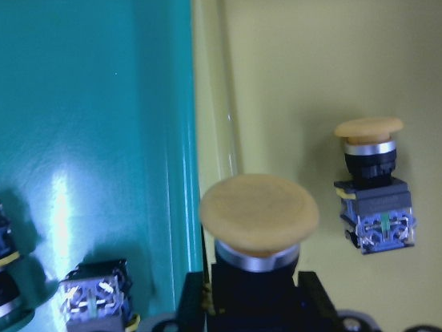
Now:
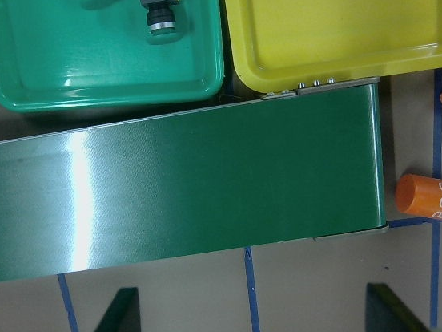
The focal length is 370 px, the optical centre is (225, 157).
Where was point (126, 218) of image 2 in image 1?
out of view
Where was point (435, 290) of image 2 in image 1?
out of view
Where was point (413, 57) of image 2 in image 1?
out of view
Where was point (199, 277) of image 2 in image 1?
out of view
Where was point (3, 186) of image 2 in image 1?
out of view
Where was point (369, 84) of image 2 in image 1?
out of view
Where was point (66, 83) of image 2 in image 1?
out of view
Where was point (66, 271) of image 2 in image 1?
out of view
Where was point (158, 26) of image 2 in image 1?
out of view
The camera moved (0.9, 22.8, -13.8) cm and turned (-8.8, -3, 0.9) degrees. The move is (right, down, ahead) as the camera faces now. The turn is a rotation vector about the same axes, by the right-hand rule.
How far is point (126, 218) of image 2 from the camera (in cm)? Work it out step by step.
In image 1: out of view, so can't triangulate
Depth ≈ 38.6 cm
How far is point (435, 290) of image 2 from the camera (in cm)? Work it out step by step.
In image 1: out of view, so can't triangulate
Depth ≈ 48.6 cm
